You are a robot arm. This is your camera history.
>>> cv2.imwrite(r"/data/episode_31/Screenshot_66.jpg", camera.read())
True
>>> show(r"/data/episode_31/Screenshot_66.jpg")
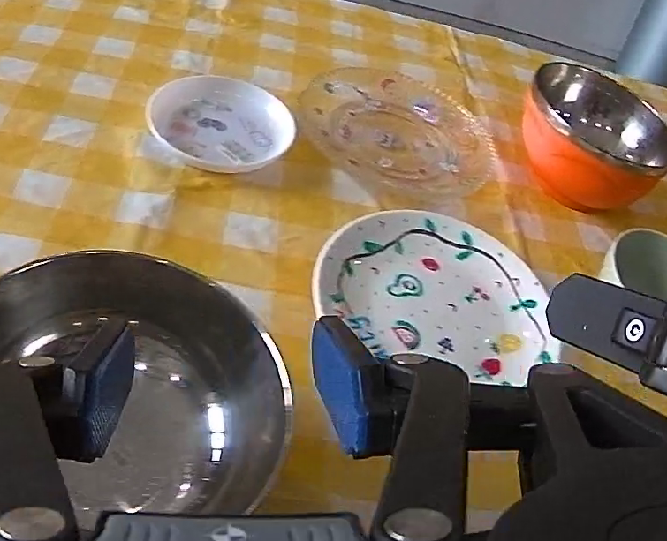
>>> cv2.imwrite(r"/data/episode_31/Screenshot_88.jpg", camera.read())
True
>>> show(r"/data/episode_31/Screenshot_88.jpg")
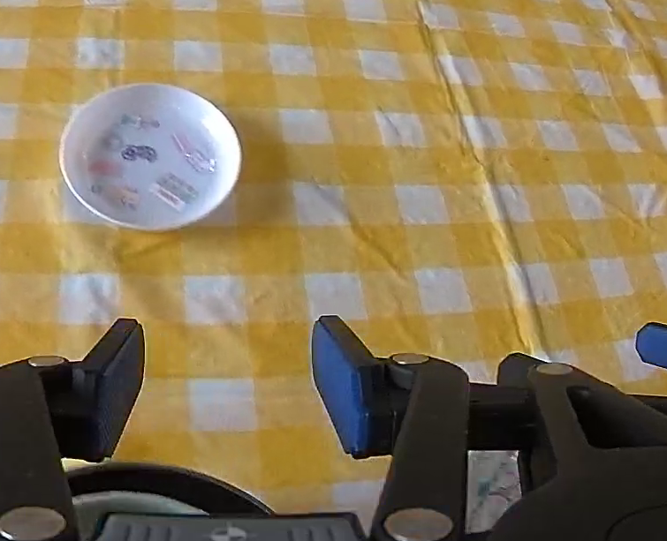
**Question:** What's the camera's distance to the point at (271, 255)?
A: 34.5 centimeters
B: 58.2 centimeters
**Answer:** A

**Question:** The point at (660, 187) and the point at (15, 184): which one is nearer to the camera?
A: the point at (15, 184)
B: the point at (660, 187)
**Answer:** A

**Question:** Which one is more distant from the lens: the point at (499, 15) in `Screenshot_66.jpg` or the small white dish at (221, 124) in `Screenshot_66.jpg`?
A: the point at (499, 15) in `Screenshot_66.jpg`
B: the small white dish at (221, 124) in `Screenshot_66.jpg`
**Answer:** A

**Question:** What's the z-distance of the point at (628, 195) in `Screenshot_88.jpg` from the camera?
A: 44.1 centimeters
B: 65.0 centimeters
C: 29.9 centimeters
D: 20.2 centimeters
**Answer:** A

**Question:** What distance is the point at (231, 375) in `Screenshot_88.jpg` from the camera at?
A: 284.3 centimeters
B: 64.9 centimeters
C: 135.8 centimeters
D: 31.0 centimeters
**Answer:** D

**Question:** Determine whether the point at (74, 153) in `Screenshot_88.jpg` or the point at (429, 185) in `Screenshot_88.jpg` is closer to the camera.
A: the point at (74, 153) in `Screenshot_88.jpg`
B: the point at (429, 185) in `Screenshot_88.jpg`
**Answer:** A

